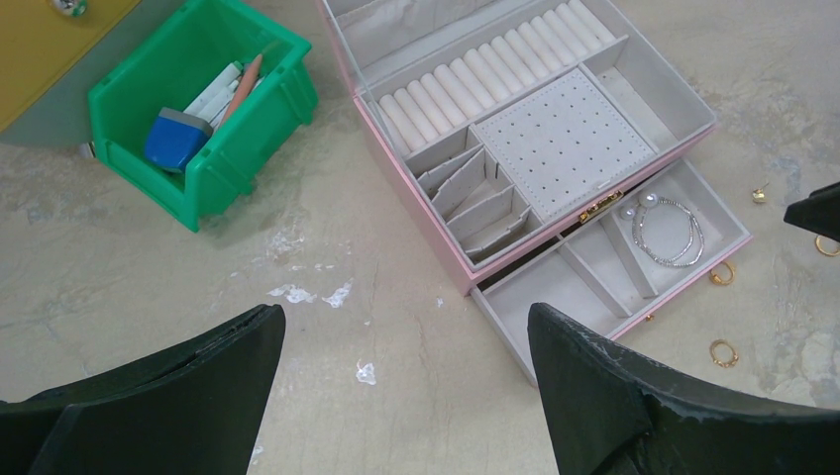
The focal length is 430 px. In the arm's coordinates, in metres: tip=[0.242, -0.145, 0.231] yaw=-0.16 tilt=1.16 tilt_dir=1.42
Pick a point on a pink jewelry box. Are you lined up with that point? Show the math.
Pink jewelry box: at (517, 182)
Where the gripper would land if lowered vertically: (420, 356)
Error right in the picture ≈ 0.073 m
Error up in the picture ≈ 0.118 m
Picture right, in the arm's axes = (cos(yaw), sin(yaw)) = (cos(-0.16), sin(-0.16)) = (0.987, -0.159)
Picture up, in the arm's axes = (-sin(yaw), cos(yaw)) = (0.159, 0.987)
Move = error right × picture right + error up × picture up = 0.073 × (0.987, -0.159) + 0.118 × (0.159, 0.987) = (0.091, 0.105) m
Goal = tip + move = (0.242, -0.145) + (0.091, 0.105) = (0.333, -0.040) m
Distance to move = √(0.091² + 0.105²) = 0.139 m
Lined up (within 0.02 m)? 0.139 ≥ 0.02, so no
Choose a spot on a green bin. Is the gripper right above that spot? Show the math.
Green bin: at (217, 32)
Where the gripper would land if lowered vertically: (420, 356)
Error right in the picture ≈ -0.188 m
Error up in the picture ≈ 0.286 m
Picture right, in the arm's axes = (cos(yaw), sin(yaw)) = (cos(-0.16), sin(-0.16)) = (0.987, -0.159)
Picture up, in the arm's axes = (-sin(yaw), cos(yaw)) = (0.159, 0.987)
Move = error right × picture right + error up × picture up = -0.188 × (0.987, -0.159) + 0.286 × (0.159, 0.987) = (-0.140, 0.312) m
Goal = tip + move = (0.242, -0.145) + (-0.140, 0.312) = (0.102, 0.167) m
Distance to move = √((-0.140)² + 0.312²) = 0.342 m
Lined up (within 0.02 m)? 0.342 ≥ 0.02, so no
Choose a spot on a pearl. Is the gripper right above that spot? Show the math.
Pearl: at (649, 198)
Where the gripper would land if lowered vertically: (420, 356)
Error right in the picture ≈ 0.203 m
Error up in the picture ≈ 0.133 m
Picture right, in the arm's axes = (cos(yaw), sin(yaw)) = (cos(-0.16), sin(-0.16)) = (0.987, -0.159)
Picture up, in the arm's axes = (-sin(yaw), cos(yaw)) = (0.159, 0.987)
Move = error right × picture right + error up × picture up = 0.203 × (0.987, -0.159) + 0.133 × (0.159, 0.987) = (0.222, 0.099) m
Goal = tip + move = (0.242, -0.145) + (0.222, 0.099) = (0.464, -0.046) m
Distance to move = √(0.222² + 0.099²) = 0.243 m
Lined up (within 0.02 m)? 0.243 ≥ 0.02, so no
